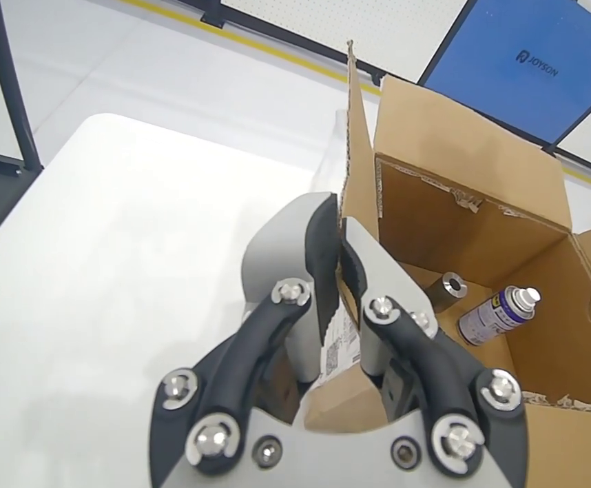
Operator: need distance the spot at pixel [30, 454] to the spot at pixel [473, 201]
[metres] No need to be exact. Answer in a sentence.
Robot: A straight line from the spot at pixel [30, 454] to the spot at pixel [473, 201] would be 0.47 metres long.
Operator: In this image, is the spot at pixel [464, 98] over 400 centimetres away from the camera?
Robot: no
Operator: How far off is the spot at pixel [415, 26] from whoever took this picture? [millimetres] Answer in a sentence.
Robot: The estimated depth of the spot at pixel [415, 26] from the camera is 2010 millimetres.
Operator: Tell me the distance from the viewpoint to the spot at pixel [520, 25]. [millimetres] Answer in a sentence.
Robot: Seen from the camera, the spot at pixel [520, 25] lies at a depth of 1905 millimetres.
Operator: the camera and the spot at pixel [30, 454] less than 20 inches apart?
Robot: yes
